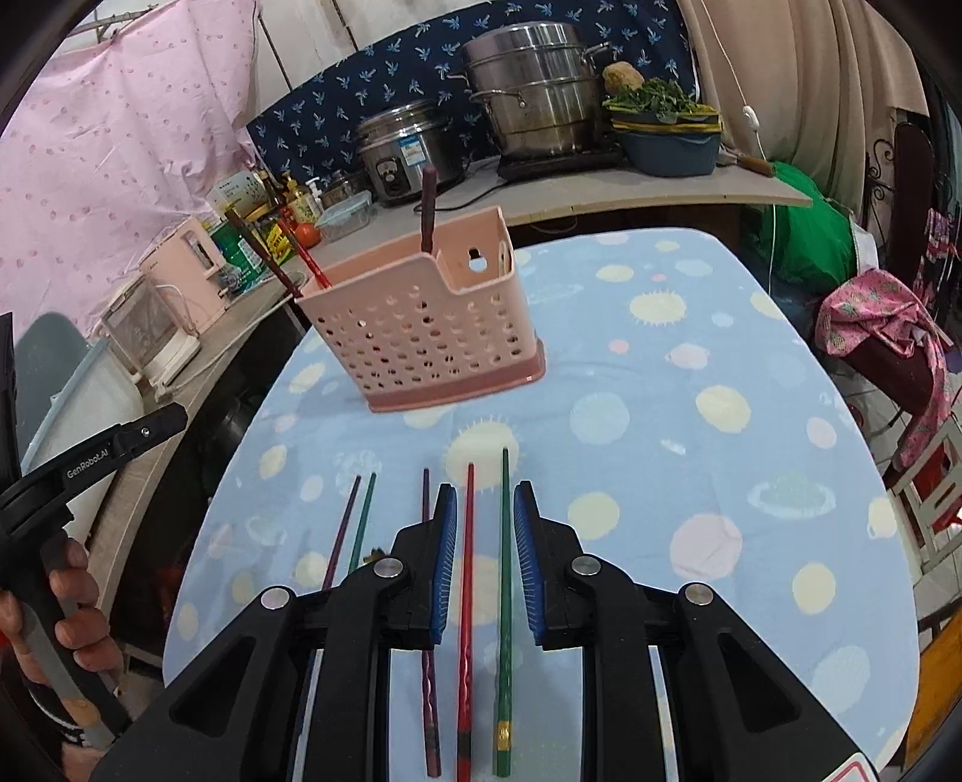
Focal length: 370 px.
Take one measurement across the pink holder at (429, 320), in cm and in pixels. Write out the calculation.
Real size ≈ 15.8 cm
Edges: (395, 240), (444, 403)
Size in the image = √((444 − 395)² + (403 − 240)²) = 170 px
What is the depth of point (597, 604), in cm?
6.4
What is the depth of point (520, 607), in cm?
20.7
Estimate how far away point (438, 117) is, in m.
0.730
